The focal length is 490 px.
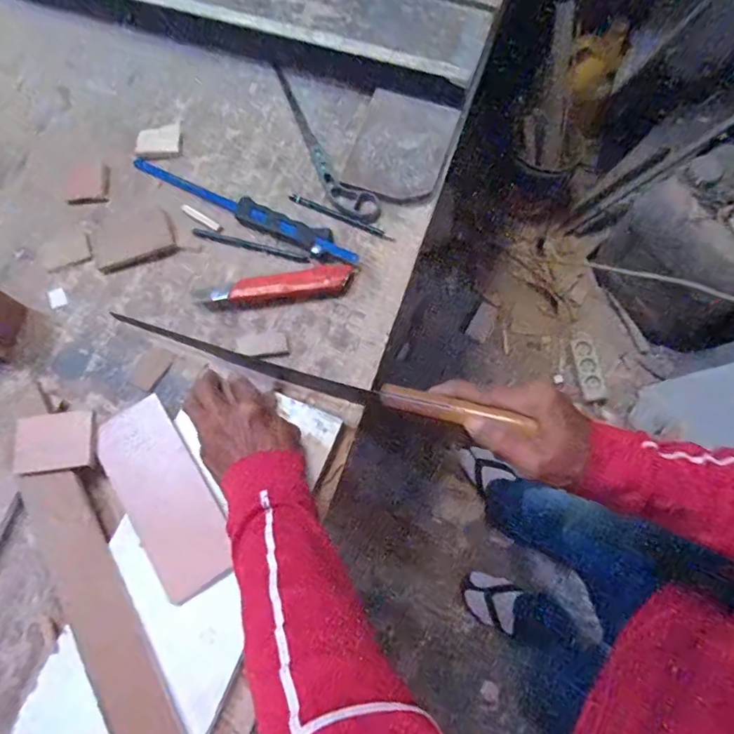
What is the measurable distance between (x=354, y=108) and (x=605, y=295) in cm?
94.2

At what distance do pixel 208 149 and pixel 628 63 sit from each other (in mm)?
1075

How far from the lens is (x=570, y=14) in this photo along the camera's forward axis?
3.567 feet

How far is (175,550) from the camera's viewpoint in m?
0.451

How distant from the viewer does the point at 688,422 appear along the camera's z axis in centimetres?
115.9

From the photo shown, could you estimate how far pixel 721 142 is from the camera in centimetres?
100.9

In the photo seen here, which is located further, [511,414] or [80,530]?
[80,530]

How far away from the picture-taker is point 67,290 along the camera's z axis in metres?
0.557

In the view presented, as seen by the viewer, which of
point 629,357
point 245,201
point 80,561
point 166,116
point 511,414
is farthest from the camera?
point 629,357

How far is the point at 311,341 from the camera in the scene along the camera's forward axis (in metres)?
0.531

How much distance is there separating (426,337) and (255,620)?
103.2 cm

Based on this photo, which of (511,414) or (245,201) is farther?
(245,201)

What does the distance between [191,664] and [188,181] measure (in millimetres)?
518

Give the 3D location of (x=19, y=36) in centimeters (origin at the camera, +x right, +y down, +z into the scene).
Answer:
(-47.4, -45.1, 66.9)

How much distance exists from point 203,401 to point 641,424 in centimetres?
114.1

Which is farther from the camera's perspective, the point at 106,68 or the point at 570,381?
the point at 570,381

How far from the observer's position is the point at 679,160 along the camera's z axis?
1.105 meters

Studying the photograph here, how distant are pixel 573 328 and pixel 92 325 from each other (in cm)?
114.7

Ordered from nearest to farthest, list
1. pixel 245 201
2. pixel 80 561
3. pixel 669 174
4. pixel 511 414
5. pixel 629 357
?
pixel 511 414 → pixel 80 561 → pixel 245 201 → pixel 669 174 → pixel 629 357

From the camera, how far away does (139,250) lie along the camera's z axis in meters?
0.567

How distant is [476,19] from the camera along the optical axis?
63.0 cm

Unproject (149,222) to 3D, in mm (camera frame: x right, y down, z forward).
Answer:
(-256, -170, 577)

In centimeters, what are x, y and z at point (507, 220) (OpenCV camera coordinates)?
(39.1, -40.7, 136.1)
